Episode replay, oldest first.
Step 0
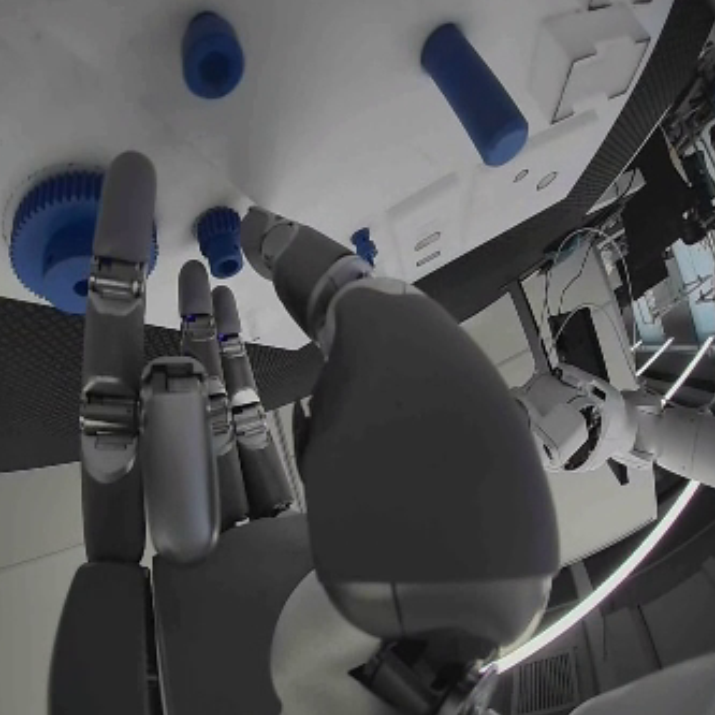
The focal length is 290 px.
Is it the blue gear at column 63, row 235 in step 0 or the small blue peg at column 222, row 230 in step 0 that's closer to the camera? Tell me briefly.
The blue gear.

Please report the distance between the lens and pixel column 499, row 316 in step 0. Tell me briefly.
Looks like 1.433 m.

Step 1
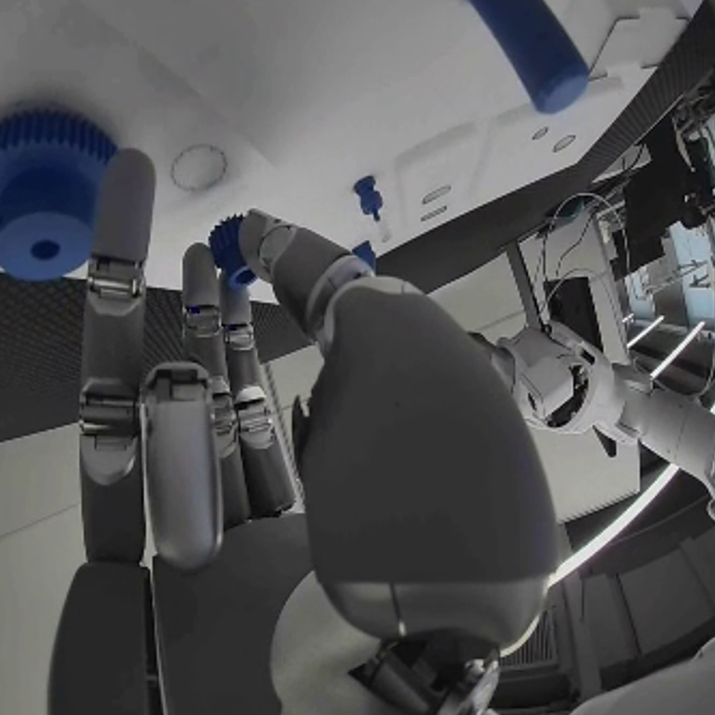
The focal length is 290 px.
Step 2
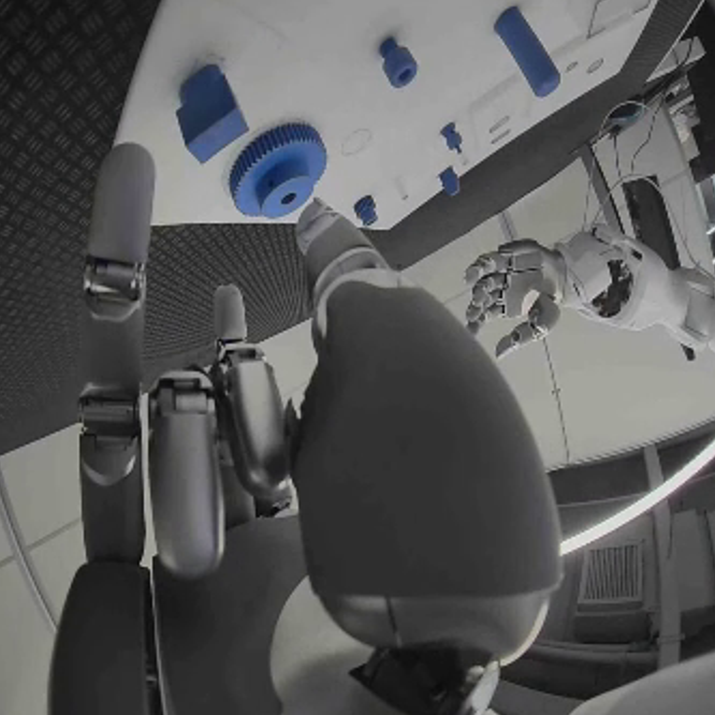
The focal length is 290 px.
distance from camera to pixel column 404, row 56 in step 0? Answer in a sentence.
It's roughly 0.083 m from the lens.

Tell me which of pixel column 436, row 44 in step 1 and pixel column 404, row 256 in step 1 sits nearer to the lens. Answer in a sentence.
It's pixel column 436, row 44 in step 1.

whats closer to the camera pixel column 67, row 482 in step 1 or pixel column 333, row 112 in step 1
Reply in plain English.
Pixel column 333, row 112 in step 1, by the look of it.

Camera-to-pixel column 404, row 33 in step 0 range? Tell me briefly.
Somewhere near 0.074 m.

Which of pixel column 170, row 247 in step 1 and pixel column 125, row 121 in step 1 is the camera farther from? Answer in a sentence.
Pixel column 170, row 247 in step 1 is the farther one.

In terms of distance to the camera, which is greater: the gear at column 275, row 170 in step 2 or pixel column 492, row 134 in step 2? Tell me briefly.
Looks like pixel column 492, row 134 in step 2.

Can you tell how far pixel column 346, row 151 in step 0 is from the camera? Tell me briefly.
Roughly 0.119 m from the viewpoint.

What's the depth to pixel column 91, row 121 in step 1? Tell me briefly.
Around 0.048 m.

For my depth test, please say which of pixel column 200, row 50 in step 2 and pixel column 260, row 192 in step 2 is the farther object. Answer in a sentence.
Pixel column 260, row 192 in step 2 is further.

